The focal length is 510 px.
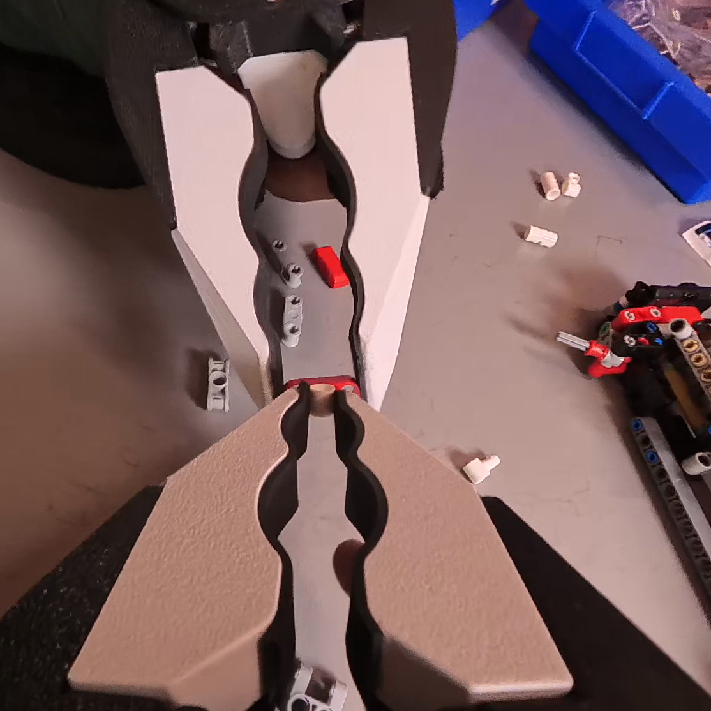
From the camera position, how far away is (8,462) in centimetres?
16.4

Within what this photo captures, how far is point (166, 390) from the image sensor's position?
0.20m

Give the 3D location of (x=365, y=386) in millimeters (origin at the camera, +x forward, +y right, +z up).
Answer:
(155, 2, -11)

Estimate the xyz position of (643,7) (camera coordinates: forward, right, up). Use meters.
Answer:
(0.411, 0.193, 0.229)

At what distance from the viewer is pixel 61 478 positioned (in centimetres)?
16.5

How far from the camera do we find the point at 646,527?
21.4cm

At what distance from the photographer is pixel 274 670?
6.6 cm

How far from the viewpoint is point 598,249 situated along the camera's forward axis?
32.5cm

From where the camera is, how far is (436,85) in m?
0.15

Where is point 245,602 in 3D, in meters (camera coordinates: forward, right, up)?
(0.068, -0.016, -0.036)

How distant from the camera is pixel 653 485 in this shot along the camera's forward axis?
22.9 centimetres

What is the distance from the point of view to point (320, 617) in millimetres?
159
